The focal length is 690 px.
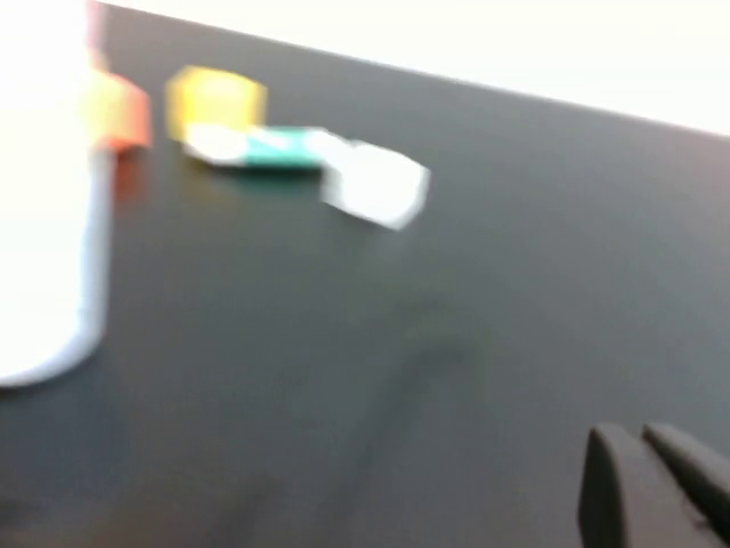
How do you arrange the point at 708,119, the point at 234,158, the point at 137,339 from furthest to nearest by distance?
the point at 708,119
the point at 234,158
the point at 137,339

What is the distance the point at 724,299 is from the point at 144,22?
49.4cm

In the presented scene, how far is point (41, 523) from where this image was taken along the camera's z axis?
0.224m

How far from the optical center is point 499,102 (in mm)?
537

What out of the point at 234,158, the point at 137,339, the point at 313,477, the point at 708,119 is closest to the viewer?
the point at 313,477

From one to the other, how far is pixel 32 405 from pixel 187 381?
0.057 m

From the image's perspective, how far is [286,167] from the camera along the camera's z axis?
0.425 m

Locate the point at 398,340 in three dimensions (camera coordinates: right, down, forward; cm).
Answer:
(2.0, 2.7, 31.3)

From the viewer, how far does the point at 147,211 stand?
371 mm

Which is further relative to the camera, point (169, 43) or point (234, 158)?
point (169, 43)

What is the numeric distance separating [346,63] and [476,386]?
35.6cm

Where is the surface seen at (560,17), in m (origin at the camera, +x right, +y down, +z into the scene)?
(0.164, -0.212, 0.556)

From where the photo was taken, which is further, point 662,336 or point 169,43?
point 169,43

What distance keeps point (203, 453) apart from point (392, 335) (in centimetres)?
10.3

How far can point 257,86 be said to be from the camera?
512 millimetres

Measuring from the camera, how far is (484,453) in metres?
0.268

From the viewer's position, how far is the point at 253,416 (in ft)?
0.884

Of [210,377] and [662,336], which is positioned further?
[662,336]

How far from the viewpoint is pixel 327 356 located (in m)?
0.300

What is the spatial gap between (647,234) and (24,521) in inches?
13.75

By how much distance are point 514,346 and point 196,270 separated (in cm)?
15.7

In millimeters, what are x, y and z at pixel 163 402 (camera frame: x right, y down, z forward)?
(-75, 47, 270)

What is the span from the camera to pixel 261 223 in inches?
14.77
